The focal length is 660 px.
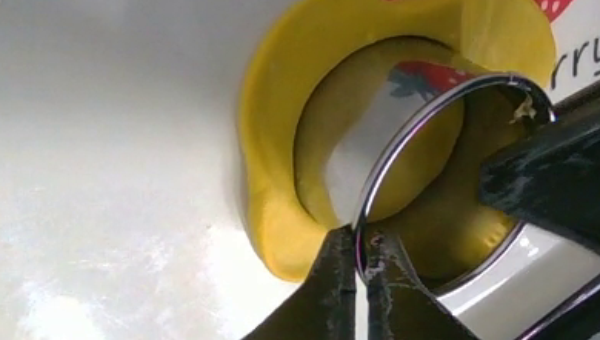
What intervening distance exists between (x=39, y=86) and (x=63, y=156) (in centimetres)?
1.5

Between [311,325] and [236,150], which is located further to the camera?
[236,150]

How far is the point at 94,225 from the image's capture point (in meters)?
0.146

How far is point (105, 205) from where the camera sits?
0.475 ft

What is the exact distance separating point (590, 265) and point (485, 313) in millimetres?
66

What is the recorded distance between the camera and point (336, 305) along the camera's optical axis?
0.099m

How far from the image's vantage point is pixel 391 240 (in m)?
0.133

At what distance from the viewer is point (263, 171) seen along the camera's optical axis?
0.517ft

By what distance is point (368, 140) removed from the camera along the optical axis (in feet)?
0.457

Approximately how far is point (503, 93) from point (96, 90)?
0.303ft

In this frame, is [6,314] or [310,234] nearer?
[6,314]

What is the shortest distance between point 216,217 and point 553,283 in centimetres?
17.1

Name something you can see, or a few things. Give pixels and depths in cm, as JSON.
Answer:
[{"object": "tray", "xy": [22, 23], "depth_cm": 11.9}]

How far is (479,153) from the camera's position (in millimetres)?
173

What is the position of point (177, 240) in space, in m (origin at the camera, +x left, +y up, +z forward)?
(0.028, -0.017, 0.159)

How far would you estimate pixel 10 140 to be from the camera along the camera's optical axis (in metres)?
0.128

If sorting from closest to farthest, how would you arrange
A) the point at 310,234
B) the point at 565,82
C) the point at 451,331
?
the point at 451,331 < the point at 310,234 < the point at 565,82

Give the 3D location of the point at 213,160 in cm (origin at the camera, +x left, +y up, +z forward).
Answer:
(1.9, 0.2, 15.3)
